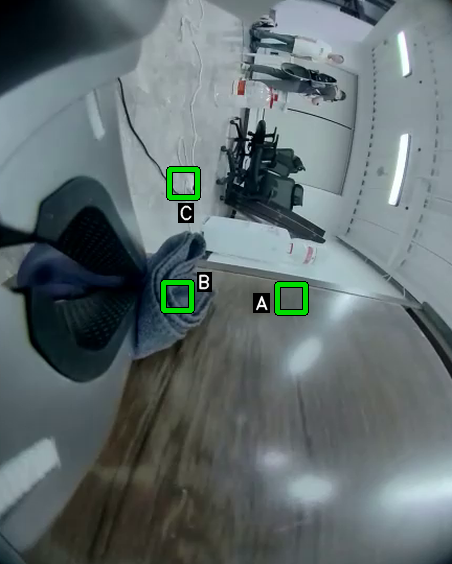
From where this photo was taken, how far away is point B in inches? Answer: 4 inches.
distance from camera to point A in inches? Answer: 5 inches.
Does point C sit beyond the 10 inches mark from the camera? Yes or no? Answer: Yes.
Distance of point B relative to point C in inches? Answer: 37 inches.
